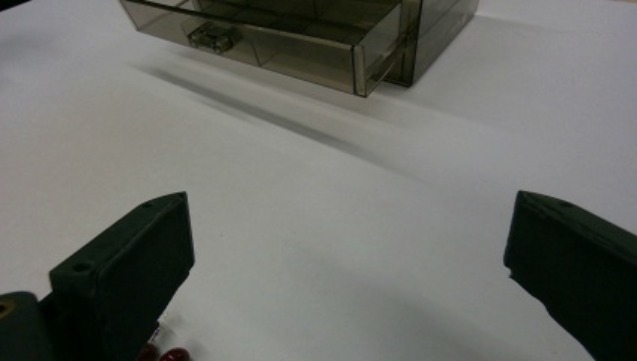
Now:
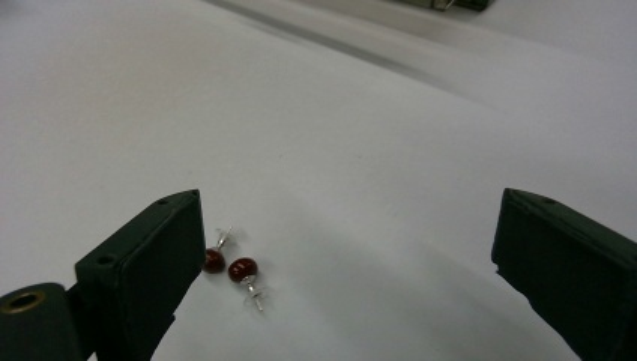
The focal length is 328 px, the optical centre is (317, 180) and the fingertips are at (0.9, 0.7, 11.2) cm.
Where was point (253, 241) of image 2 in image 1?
[189, 326]
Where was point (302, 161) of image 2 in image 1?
[242, 239]
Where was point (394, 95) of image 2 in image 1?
[330, 170]
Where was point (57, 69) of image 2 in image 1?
[9, 149]
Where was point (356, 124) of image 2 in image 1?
[294, 199]
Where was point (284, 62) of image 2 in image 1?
[230, 139]
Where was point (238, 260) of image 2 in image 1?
[169, 352]
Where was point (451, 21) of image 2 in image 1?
[382, 96]
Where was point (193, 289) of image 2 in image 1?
out of view
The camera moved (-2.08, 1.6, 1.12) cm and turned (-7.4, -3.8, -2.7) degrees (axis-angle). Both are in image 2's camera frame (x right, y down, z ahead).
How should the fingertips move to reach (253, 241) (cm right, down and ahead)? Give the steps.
In image 1: (189, 326)
Lens distortion: small
Corrected for the turn = (189, 326) rotated by (7.4, 3.8, 2.7) degrees = (213, 270)
Disparity in x = 213 - 253 = -40 px
Pixels from centre = 213 - 317 = -104 px
Depth = (focal length · move right - pixels from centre · move ahead) / disparity = (328 · (-2.08) - (-104) · 1.12) / (-40) = (-682.24 - (-116.48)) / (-40) = -565.76 / (-40) = 14.1 cm
Right of the camera = (x - centre x) · depth / focal length = (253 - 317) · 14.1 / 328 = -2.8 cm
Down from the camera = (y - centre y) · depth / focal length = (241 - 180) · 14.1 / 328 = 2.6 cm
Offset = (right, down, depth) - fingertips = (-2.8, 2.6, 14.1) - (0.9, 0.7, 11.2) = (-3.7, 1.9, 2.9) cm
Is that point where the fingertips would close? no
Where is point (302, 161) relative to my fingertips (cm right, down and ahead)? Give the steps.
In image 1: (242, 239)
Lens distortion: small
Corrected for the turn = (242, 239) rotated by (7.4, 3.8, 2.7) degrees = (264, 193)
Disparity in x = 264 - 302 = -38 px
Pixels from centre = 264 - 317 = -53 px
Depth = (focal length · move right - pixels from centre · move ahead) / disparity = (328 · (-2.08) - (-53) · 1.12) / (-38) = (-682.24 - (-59.36)) / (-38) = -622.88 / (-38) = 16.4 cm
Right of the camera = (x - centre x) · depth / focal length = (302 - 317) · 16.4 / 328 = -0.7 cm
Down from the camera = (y - centre y) · depth / focal length = (161 - 180) · 16.4 / 328 = -0.9 cm
Offset = (right, down, depth) - fingertips = (-0.7, -0.9, 16.4) - (0.9, 0.7, 11.2) = (-1.6, -1.6, 5.2) cm
Is that point where the fingertips would close? no
